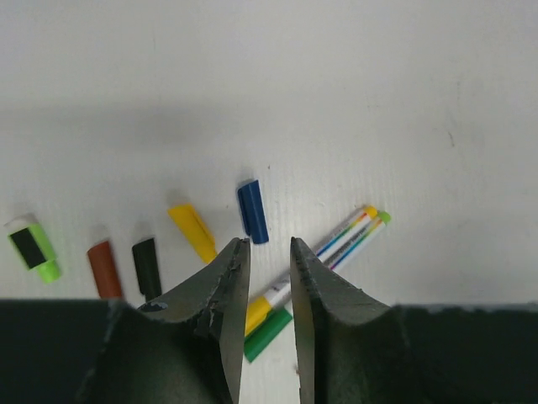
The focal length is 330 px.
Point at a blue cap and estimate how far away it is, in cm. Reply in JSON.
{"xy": [249, 195], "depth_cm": 21.3}
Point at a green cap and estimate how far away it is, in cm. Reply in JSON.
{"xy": [49, 269], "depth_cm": 19.0}
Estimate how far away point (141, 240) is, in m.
0.21
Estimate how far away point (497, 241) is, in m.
0.27
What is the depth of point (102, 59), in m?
0.20
